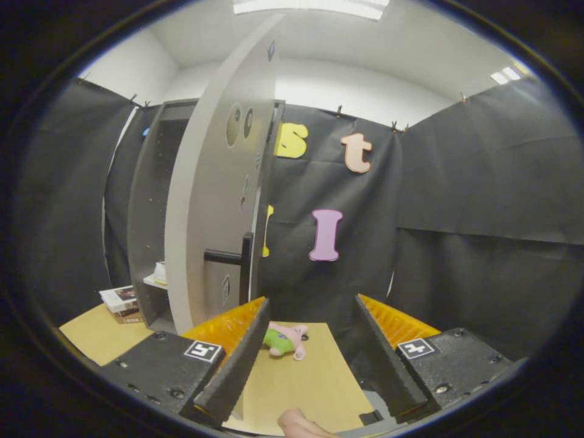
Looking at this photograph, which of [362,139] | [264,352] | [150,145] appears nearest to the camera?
[150,145]

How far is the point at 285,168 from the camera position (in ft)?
3.140

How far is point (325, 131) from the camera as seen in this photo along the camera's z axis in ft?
3.143

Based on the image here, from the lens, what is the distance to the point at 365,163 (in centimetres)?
94.5

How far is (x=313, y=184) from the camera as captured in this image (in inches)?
37.68

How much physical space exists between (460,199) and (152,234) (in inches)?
45.24

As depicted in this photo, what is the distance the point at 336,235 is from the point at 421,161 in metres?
0.626

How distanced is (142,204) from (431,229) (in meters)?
1.104

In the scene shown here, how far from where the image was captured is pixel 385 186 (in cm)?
94.9

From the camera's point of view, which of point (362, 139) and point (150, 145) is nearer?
point (150, 145)

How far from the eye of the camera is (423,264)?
0.746m

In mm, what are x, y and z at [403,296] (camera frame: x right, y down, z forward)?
(574, 466, 825)

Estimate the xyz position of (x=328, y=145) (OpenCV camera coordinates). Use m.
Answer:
(0.189, -0.448, 0.952)

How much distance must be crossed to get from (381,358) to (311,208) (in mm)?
909

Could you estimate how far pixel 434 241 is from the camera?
70.0cm

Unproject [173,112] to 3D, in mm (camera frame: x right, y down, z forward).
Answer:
(-366, -369, 417)

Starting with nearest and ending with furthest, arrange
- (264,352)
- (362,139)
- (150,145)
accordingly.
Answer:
(150,145), (264,352), (362,139)

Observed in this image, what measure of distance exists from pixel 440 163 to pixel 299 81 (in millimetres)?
1203

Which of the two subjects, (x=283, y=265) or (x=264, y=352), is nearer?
(x=264, y=352)

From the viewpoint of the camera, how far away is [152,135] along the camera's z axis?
0.403m

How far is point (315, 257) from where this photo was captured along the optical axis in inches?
38.27

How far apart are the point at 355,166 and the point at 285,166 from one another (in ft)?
1.186
